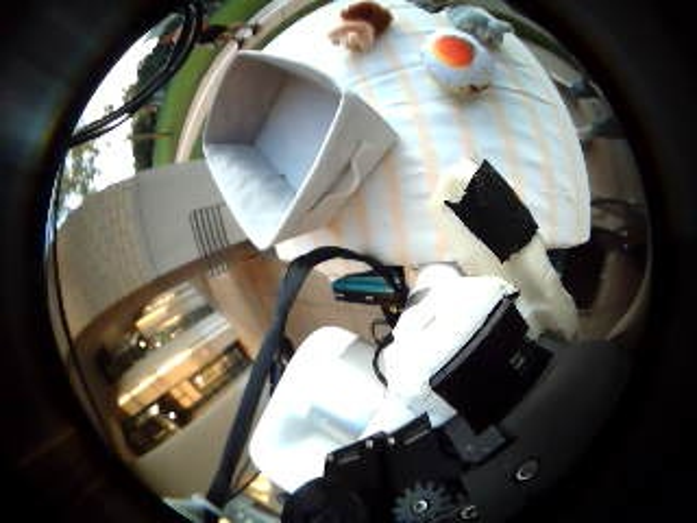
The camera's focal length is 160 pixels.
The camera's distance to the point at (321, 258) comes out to 247mm.
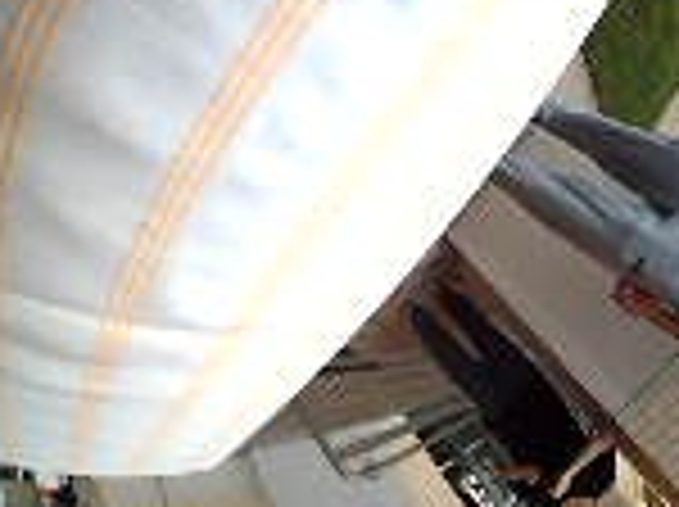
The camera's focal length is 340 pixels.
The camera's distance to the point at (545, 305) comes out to 1341mm.
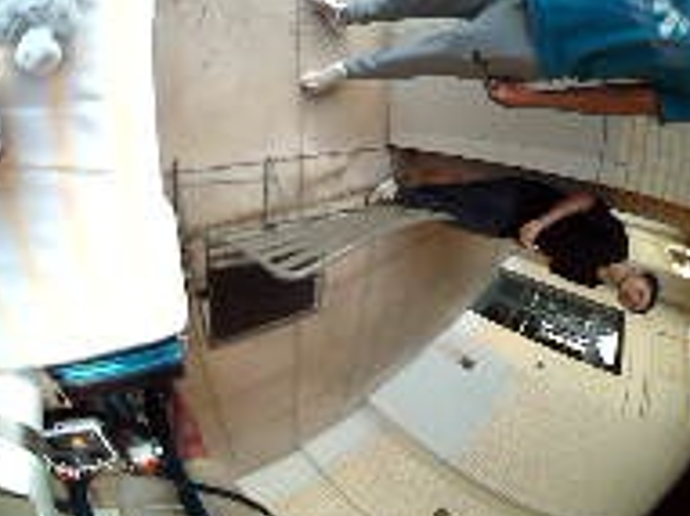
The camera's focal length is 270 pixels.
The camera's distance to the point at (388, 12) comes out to 760mm.
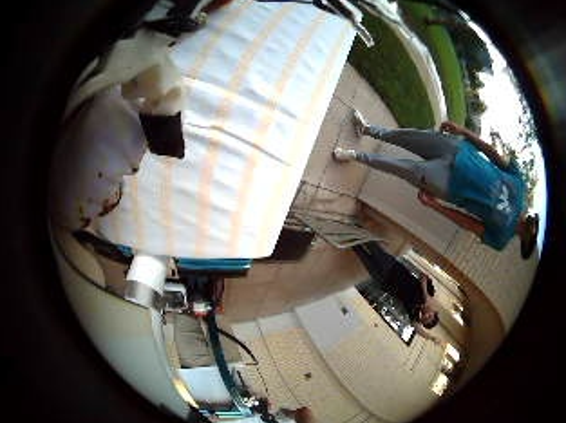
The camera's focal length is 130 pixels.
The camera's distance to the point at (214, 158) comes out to 180mm.
